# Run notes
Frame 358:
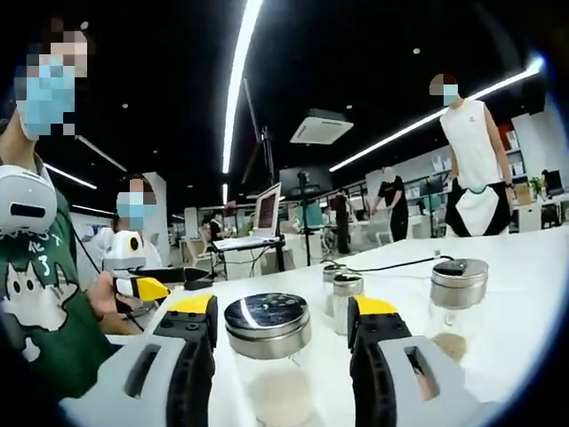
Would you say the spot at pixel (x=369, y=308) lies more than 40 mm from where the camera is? Yes.
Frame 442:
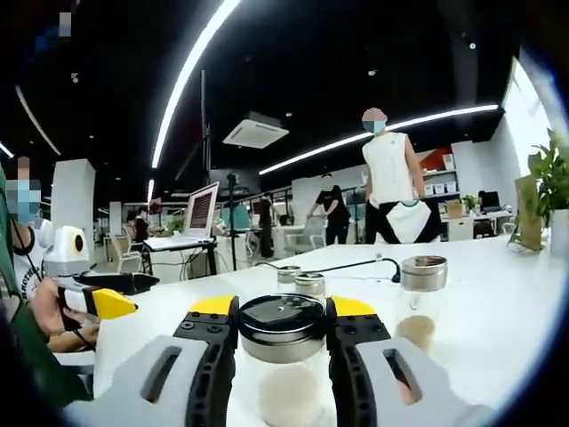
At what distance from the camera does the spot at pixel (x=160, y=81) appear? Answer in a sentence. The camera is 1564 mm from the spot at pixel (x=160, y=81).
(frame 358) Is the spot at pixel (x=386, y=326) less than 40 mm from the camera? No.
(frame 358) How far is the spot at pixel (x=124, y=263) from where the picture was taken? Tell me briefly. 224 mm.
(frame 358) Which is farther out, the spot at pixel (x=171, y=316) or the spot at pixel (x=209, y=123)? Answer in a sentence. The spot at pixel (x=209, y=123) is deeper.
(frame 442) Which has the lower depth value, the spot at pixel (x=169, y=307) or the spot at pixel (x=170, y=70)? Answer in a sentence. The closer one is the spot at pixel (x=169, y=307).
